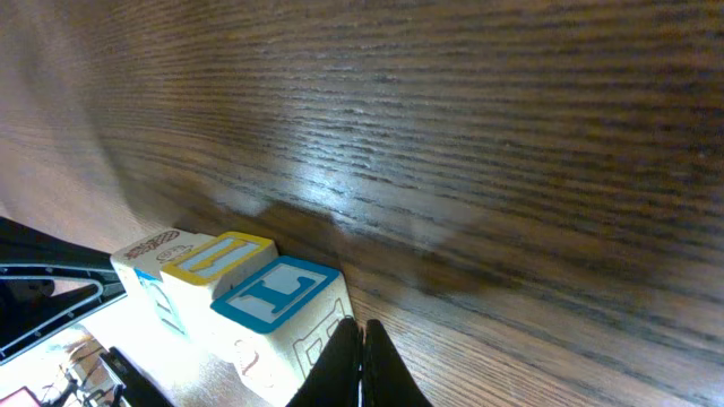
Between the point at x=602, y=343 and the point at x=241, y=92, the one that lies farther from the camera is the point at x=241, y=92.
The range from the camera to the point at x=17, y=270 is 159 mm.
From the lens, the point at x=436, y=378 is about 105 mm away.
From the camera's viewpoint, the farther of the point at x=617, y=371 and the point at x=339, y=200 is the point at x=339, y=200.
Relative to the camera, the point at x=131, y=201 sits at a depth of 214 mm.
The 3D distance between the point at x=436, y=378 and the point at x=241, y=92 comes to 100 mm.
